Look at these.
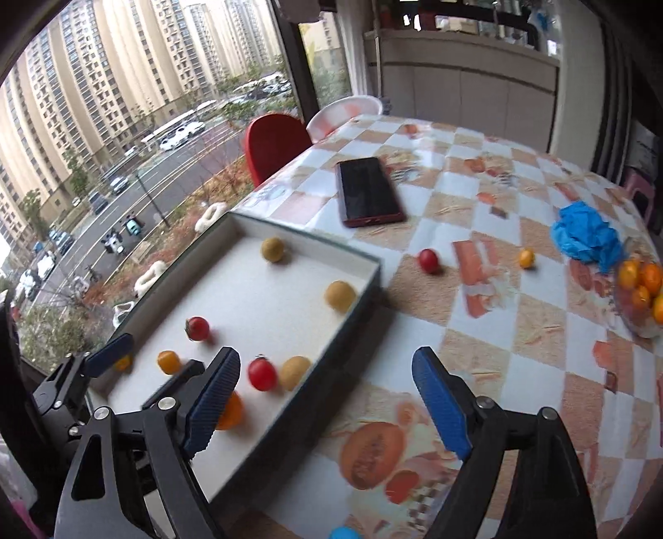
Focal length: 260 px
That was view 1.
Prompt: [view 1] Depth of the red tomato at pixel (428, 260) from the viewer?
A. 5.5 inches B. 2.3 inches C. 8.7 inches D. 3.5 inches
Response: C

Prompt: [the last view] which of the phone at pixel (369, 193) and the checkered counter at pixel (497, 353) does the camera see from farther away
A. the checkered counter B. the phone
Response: B

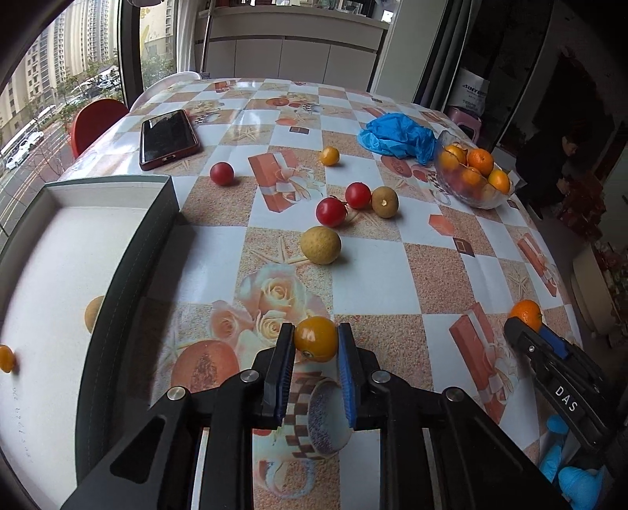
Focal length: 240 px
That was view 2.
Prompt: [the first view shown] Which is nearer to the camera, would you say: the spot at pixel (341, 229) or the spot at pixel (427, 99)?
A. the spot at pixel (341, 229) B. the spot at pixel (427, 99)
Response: A

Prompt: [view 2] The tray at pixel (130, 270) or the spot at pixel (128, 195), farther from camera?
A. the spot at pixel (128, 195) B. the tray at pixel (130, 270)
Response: A

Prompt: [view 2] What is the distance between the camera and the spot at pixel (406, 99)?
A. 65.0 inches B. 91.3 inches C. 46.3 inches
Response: C

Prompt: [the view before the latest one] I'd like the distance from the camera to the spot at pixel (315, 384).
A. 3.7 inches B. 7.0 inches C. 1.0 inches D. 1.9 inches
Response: B

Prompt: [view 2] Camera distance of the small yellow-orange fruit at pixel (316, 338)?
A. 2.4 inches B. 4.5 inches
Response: B

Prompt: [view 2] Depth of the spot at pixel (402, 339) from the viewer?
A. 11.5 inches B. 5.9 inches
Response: B

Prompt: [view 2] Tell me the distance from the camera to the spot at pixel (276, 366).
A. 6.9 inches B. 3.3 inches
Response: B

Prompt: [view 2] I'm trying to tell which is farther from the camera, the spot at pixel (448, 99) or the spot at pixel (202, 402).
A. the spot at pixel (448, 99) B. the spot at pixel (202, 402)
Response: A

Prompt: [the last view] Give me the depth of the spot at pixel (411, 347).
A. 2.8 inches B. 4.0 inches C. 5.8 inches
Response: C

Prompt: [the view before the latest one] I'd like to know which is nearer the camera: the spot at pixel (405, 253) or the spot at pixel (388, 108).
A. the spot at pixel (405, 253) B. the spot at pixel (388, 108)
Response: A

